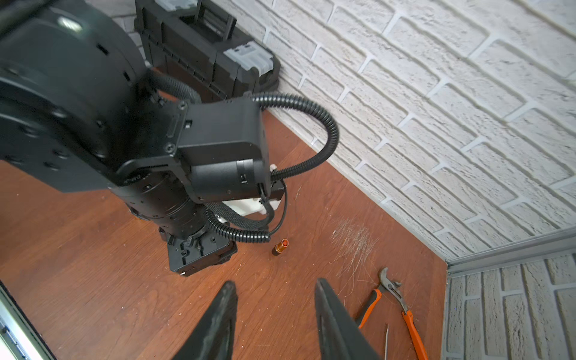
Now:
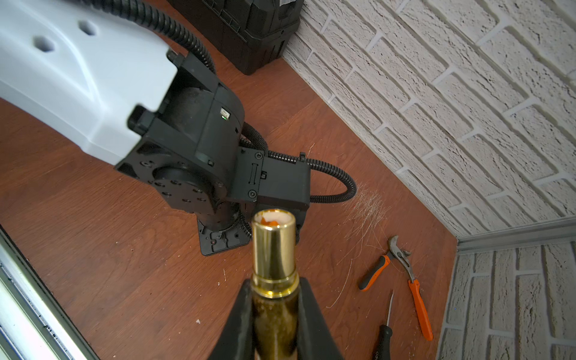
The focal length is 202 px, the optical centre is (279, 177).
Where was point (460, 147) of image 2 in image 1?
[431, 178]
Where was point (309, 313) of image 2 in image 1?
on the gripper
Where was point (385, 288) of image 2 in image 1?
[380, 322]
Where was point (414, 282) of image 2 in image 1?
[407, 313]
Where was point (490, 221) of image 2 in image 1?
[473, 243]
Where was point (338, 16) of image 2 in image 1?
[311, 75]
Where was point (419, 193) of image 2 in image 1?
[405, 221]
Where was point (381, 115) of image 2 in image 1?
[360, 154]
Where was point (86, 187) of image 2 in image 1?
[94, 257]
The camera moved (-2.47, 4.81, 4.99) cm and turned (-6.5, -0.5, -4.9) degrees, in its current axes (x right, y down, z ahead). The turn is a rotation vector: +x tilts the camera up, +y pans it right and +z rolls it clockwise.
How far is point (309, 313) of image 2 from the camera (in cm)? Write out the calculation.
In image 1: it moves with the camera, so can't triangulate
Estimated depth ≈ 7.1 cm
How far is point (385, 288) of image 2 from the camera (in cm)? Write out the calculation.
In image 1: (380, 322)
Lens distortion: small, but non-square pixels can throw off triangulation
Estimated depth ≈ 46.2 cm
